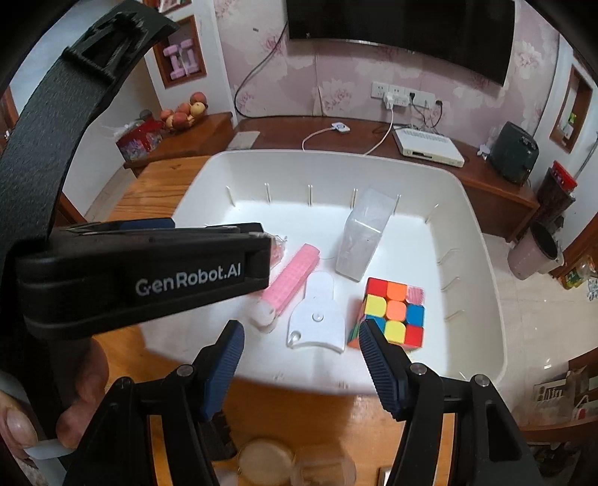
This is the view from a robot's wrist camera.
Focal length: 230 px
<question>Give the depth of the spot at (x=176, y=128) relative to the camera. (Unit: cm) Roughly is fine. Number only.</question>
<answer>83</answer>
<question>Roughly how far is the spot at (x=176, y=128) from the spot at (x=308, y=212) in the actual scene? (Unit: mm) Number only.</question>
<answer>981</answer>
